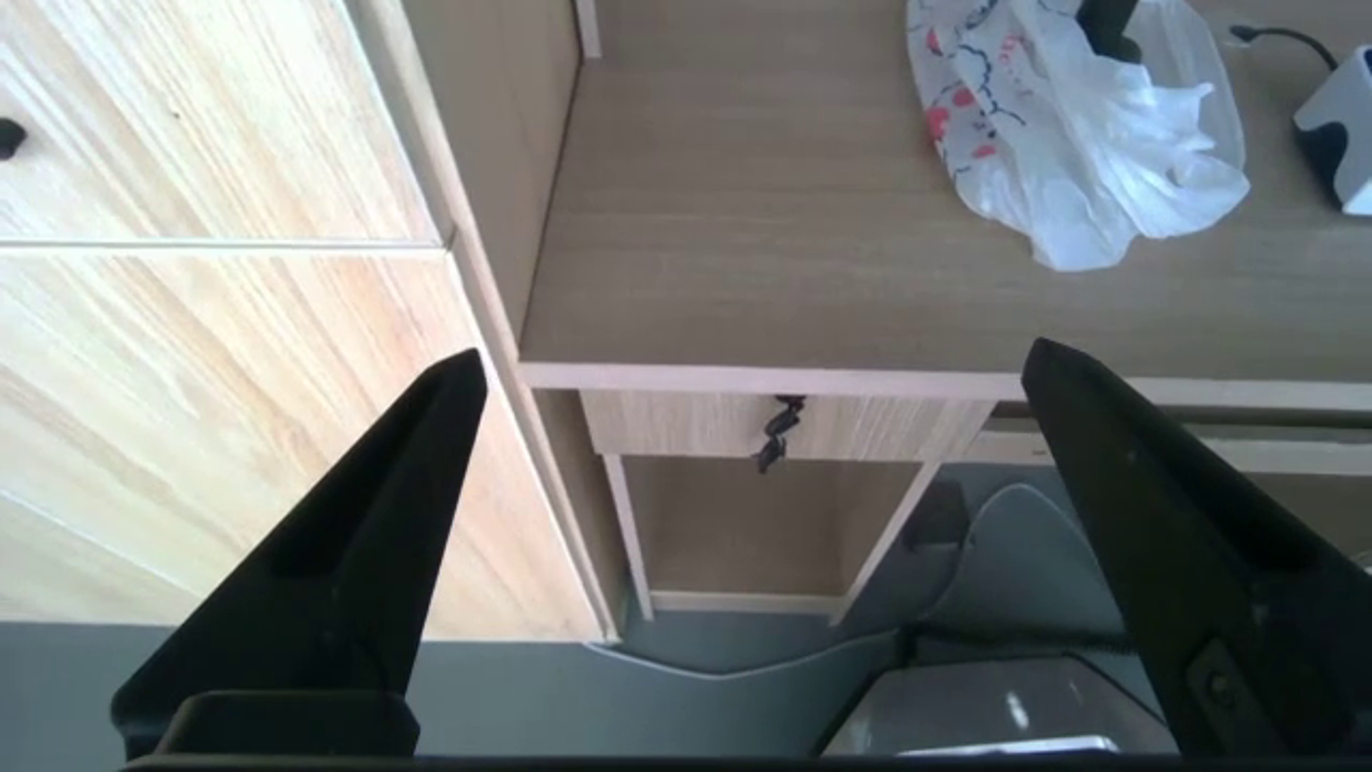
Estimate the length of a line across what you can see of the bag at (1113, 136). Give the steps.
Real span ≈ 20.8 cm
Edge pixels: (931, 136), (1244, 136)
Span in the image = 1244 − 931 = 313 px
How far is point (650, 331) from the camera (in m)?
0.44
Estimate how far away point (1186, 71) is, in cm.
52.6
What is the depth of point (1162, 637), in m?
0.09
